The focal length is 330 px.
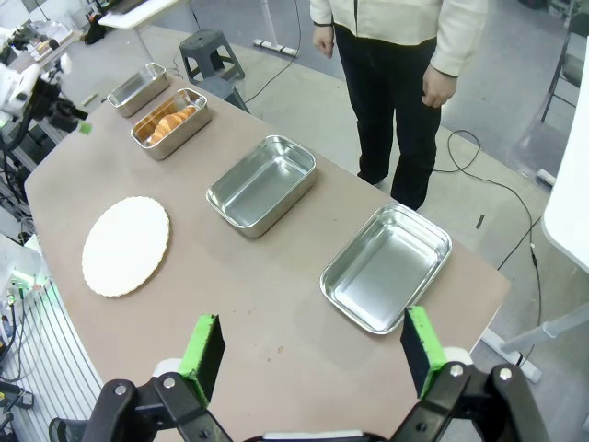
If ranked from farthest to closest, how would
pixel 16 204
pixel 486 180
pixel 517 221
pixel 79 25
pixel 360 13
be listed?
pixel 79 25 → pixel 16 204 → pixel 486 180 → pixel 517 221 → pixel 360 13

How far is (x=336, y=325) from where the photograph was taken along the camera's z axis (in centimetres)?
47.7

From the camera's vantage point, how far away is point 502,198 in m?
1.471

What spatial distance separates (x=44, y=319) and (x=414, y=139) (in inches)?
50.66

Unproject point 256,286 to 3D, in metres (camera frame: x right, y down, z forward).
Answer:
(-0.063, 0.096, 0.531)

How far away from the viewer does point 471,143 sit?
5.487ft

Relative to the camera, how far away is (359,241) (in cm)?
49.5

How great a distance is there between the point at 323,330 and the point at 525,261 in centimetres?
131.7

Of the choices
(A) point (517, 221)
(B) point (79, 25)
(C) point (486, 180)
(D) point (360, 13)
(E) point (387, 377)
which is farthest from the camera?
(B) point (79, 25)

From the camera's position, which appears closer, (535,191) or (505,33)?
(535,191)

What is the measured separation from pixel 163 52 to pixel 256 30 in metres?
0.996

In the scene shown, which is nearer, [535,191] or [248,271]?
[248,271]

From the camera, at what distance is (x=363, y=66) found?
88.2cm

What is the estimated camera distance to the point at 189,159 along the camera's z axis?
0.705m

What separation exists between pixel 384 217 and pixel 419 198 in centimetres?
96.8

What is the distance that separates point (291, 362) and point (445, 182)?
1.436 m

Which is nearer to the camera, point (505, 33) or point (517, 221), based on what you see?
point (517, 221)

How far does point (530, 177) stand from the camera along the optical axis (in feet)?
4.894

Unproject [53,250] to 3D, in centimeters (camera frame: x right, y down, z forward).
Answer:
(-59.2, 5.5, 66.3)

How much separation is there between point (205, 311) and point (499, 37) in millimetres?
3123

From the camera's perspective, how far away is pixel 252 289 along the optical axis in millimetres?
530

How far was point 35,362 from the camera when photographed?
681mm

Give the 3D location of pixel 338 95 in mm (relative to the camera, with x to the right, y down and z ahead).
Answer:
(284, -872, 2063)
